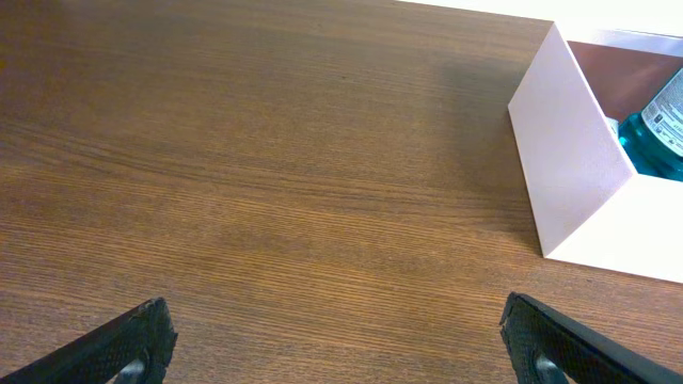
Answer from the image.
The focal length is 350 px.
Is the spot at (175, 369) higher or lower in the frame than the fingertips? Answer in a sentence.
The spot at (175, 369) is lower in the frame.
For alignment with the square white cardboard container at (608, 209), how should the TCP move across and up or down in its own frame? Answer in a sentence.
To line the gripper up with the square white cardboard container at (608, 209) in its own frame, it should move 16 cm to the right and 3 cm down.
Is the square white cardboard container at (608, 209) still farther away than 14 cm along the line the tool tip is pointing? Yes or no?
No
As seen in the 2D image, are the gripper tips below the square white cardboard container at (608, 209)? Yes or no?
Yes.
